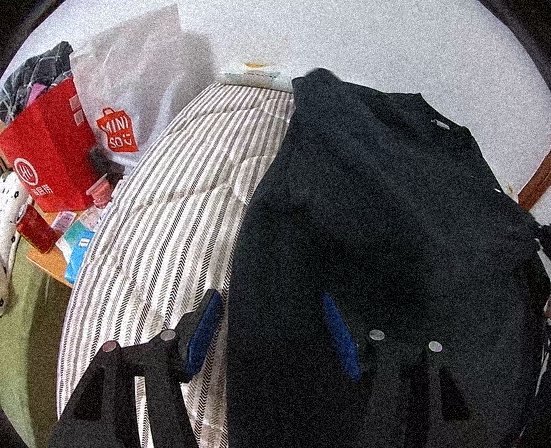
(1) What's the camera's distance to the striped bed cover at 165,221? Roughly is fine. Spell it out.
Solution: Fourteen centimetres.
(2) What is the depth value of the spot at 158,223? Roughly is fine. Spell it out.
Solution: Fourteen centimetres.
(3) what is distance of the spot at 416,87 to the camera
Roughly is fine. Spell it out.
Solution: Twenty-five centimetres.
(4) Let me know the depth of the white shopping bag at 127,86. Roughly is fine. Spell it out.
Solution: Twenty centimetres.
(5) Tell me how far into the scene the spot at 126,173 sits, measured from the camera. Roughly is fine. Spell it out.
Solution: Thirty-five centimetres.
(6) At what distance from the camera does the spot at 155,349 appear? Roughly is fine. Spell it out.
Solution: Six centimetres.
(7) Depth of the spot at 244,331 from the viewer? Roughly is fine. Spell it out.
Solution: Ten centimetres.
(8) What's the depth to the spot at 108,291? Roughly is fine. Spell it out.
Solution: Eleven centimetres.
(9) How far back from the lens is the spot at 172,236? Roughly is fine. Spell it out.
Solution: Fourteen centimetres.
